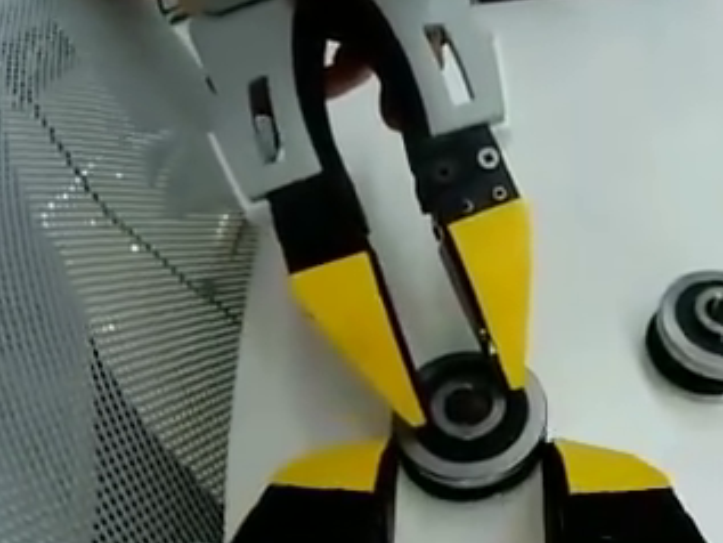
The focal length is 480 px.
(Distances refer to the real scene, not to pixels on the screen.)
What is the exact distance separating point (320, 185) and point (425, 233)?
0.321 feet

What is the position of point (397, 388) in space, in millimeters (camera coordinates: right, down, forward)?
(8, 29, 117)

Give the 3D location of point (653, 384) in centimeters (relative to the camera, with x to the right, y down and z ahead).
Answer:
(8.8, 3.8, 12.8)

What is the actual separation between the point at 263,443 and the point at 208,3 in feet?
0.438

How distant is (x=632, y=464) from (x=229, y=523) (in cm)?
11.5

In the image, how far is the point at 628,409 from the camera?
0.125m

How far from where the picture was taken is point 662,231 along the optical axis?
17.1cm

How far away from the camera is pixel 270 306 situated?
198 mm

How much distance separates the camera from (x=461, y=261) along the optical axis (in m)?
0.115

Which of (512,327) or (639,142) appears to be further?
(639,142)

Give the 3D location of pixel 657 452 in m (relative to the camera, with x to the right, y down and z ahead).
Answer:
(0.080, 0.055, 0.112)

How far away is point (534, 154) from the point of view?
23.4cm

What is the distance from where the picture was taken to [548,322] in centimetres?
15.7

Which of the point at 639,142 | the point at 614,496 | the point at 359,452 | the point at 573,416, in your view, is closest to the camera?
the point at 614,496

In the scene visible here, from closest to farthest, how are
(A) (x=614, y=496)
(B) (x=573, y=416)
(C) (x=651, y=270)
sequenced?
1. (A) (x=614, y=496)
2. (B) (x=573, y=416)
3. (C) (x=651, y=270)

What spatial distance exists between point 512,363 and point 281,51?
0.336 feet

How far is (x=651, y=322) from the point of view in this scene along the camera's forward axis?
13.4 centimetres

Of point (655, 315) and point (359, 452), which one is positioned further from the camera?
point (655, 315)

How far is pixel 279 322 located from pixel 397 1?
0.410 ft

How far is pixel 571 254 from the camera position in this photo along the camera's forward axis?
0.177 metres

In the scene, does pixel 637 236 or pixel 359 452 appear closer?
pixel 359 452

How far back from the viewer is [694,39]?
1.046ft

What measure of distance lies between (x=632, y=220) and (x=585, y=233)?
0.024 metres
